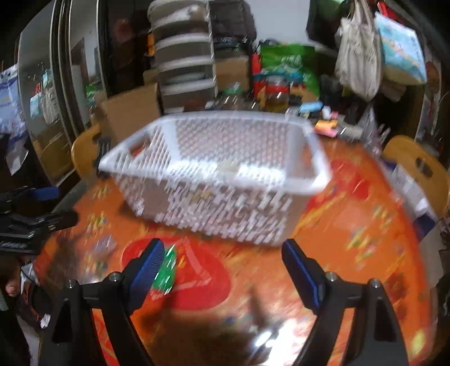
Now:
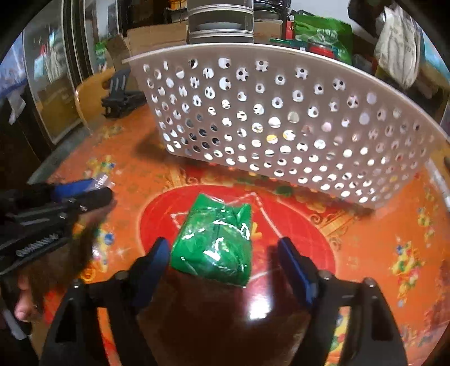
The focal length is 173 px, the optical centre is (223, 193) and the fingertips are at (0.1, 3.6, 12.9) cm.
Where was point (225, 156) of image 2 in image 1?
[166, 215]
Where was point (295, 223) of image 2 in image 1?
[206, 258]
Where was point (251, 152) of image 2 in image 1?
[180, 211]
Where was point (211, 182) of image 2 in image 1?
[162, 232]
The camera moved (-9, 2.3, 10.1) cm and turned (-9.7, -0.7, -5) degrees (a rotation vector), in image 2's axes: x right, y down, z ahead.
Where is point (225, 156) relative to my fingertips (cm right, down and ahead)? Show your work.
Same point in image 1: (166, 215)
Lens distortion: too large to triangulate
Depth by eye: about 15.7 cm
Right of the camera = (x - centre x) * depth / focal length = (225 - 223) * 15.7 / 173 = 0.2 cm
Down from the camera = (y - centre y) * depth / focal length = (156 - 193) * 15.7 / 173 = -3.4 cm
From the fingertips = (right, down, depth) - fingertips = (0.2, -3.4, 15.7) - (0.1, 3.6, 12.9) = (0.1, -7.0, 2.8) cm
Between the fingers? no
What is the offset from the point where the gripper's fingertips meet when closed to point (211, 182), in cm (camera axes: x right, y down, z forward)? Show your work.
Same point in image 1: (162, 232)
Lens distortion: too large to triangulate
Depth by eye: about 17.6 cm
Right of the camera = (x - centre x) * depth / focal length = (211 - 223) * 17.6 / 173 = -1.2 cm
Down from the camera = (y - centre y) * depth / focal length = (182 - 193) * 17.6 / 173 = -1.1 cm
From the fingertips = (right, down, depth) - fingertips = (-1.2, -1.1, 17.6) - (0.1, 3.6, 12.9) = (-1.3, -4.7, 4.7) cm
Between the fingers? no
